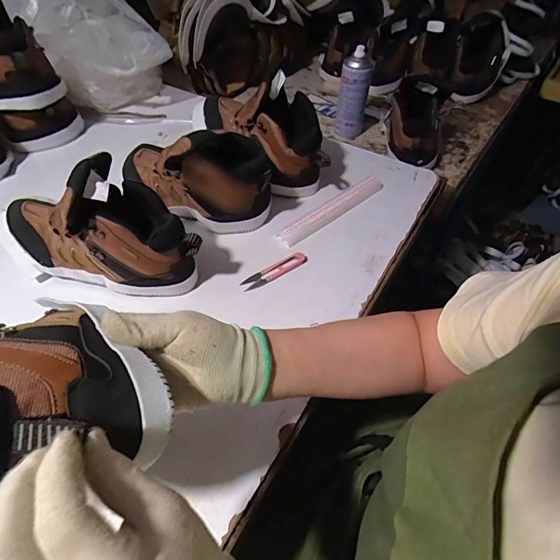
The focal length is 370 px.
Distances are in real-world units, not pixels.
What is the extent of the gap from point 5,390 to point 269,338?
0.18 m

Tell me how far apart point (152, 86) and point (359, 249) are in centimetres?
66.5

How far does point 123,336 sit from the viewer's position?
262mm

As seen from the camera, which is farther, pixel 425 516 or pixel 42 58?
pixel 42 58

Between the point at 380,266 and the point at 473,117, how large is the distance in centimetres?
64.8

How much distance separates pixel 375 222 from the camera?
23.68 inches

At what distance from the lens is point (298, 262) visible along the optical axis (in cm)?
55.3

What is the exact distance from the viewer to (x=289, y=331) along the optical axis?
335 mm

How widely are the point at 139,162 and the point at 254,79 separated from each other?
574 mm

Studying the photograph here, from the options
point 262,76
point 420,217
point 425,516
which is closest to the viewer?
point 425,516

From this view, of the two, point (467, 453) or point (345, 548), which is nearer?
point (467, 453)

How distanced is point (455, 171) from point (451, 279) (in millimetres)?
561

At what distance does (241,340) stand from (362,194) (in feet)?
1.39

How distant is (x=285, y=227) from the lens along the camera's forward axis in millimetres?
587

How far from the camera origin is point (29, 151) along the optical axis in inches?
28.83

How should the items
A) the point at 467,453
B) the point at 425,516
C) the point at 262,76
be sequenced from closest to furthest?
the point at 467,453, the point at 425,516, the point at 262,76

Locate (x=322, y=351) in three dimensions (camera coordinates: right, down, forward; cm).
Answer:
(3.8, 6.3, 33.0)

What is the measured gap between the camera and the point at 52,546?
0.468 ft

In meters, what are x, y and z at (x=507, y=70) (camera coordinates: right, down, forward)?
(0.632, -0.580, 1.037)

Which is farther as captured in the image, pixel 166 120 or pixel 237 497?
pixel 166 120

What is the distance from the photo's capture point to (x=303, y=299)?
52.0 cm

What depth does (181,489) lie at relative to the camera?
36.5 centimetres

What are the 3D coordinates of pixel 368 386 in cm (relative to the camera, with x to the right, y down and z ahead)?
(8.5, 10.1, 35.6)
